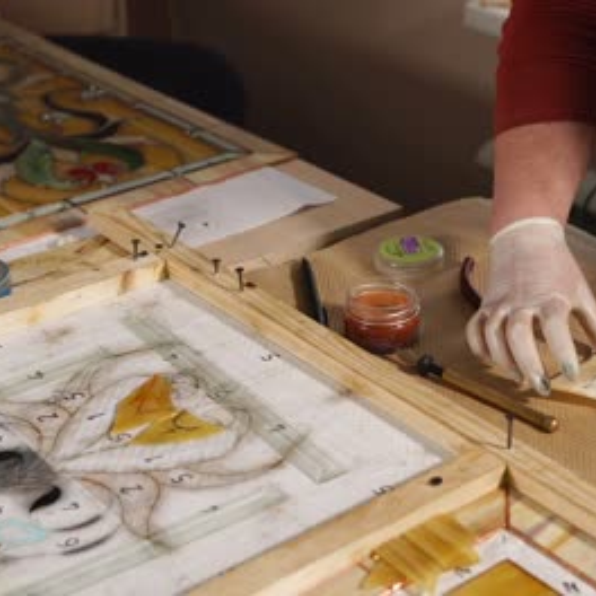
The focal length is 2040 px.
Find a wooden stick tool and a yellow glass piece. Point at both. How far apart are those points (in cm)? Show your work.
Wooden stick tool: at (486, 393), depth ≈ 184.6 cm
Yellow glass piece: at (177, 430), depth ≈ 171.5 cm
Gap across the image ≈ 27.2 cm
Depth gap = 184.6 − 171.5 = 13.1 cm
Total distance = √(gap across the image² + depth gap²) = √(27.2² + 13.1²) = 30.2 cm
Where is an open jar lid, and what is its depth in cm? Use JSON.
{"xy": [409, 256], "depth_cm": 209.7}
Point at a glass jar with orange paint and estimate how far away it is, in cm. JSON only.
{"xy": [382, 317], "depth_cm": 192.8}
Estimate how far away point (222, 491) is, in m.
1.63
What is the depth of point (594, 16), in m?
2.08
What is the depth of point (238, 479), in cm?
164.8
